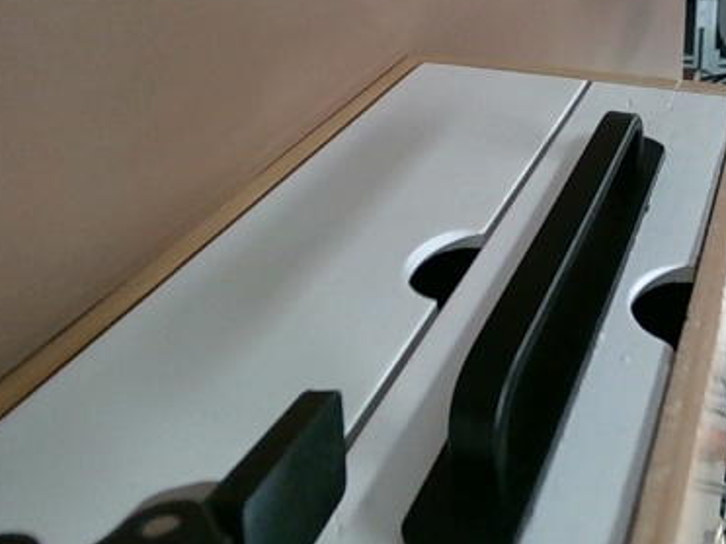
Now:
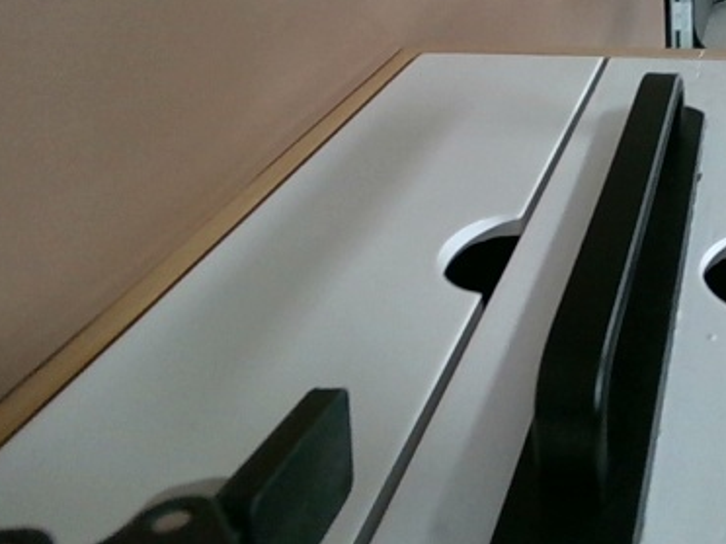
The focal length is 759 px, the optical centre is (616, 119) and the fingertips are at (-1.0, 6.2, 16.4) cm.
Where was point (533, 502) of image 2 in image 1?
[446, 487]
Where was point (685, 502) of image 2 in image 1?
[571, 499]
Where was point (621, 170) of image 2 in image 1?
[565, 202]
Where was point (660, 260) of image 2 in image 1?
[593, 285]
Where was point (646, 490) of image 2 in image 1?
[540, 486]
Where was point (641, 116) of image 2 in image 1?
[595, 151]
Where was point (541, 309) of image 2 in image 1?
[478, 322]
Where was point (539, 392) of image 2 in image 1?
[454, 399]
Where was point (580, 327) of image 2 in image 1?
[496, 345]
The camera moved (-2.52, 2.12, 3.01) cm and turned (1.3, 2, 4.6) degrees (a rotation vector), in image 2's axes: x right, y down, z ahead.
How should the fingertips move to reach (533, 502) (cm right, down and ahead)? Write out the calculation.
Same point in image 1: (446, 487)
Lens distortion: small
Corrected for the turn = (446, 487) rotated by (-1.3, -2, -4.6) degrees = (447, 525)
Parallax in x = 447 − 533 = -86 px
Pixels from centre = 447 − 616 = -169 px
Depth = (focal length × move right − pixels from centre × move ahead) ÷ parallax = (759 × (-2.52) − (-169) × 3.01) ÷ (-86) = (-1912.68 − (-508.69)) ÷ (-86) = -1403.99 ÷ (-86) = 16.3 cm
Right of the camera = (x − centre x) × depth ÷ focal length = (533 − 616) × 16.3 ÷ 759 = -1.8 cm
Down from the camera = (y − centre y) × depth ÷ focal length = (502 − 119) × 16.3 ÷ 759 = 8.2 cm
From the fingertips = (right, down, depth) − fingertips = (-1.8, 8.2, 16.3) − (-1.0, 6.2, 16.4) = (-0.8, 2.0, -0.1) cm
Would the fingertips close on that exact spot? no
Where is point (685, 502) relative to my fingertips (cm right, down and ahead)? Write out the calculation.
Same point in image 1: (571, 499)
Lens distortion: small
Corrected for the turn = (571, 499) rotated by (-1.3, -2, -4.6) degrees = (575, 525)
Parallax in x = 575 − 685 = -110 px
Pixels from centre = 575 − 616 = -41 px
Depth = (focal length × move right − pixels from centre × move ahead) ÷ parallax = (759 × (-2.52) − (-41) × 3.01) ÷ (-110) = (-1912.68 − (-123.41)) ÷ (-110) = -1789.27 ÷ (-110) = 16.3 cm
Right of the camera = (x − centre x) × depth ÷ focal length = (685 − 616) × 16.3 ÷ 759 = 1.5 cm
Down from the camera = (y − centre y) × depth ÷ focal length = (502 − 119) × 16.3 ÷ 759 = 8.2 cm
From the fingertips = (right, down, depth) − fingertips = (1.5, 8.2, 16.3) − (-1.0, 6.2, 16.4) = (2.5, 2.0, -0.1) cm
Would the fingertips close on that exact spot? no
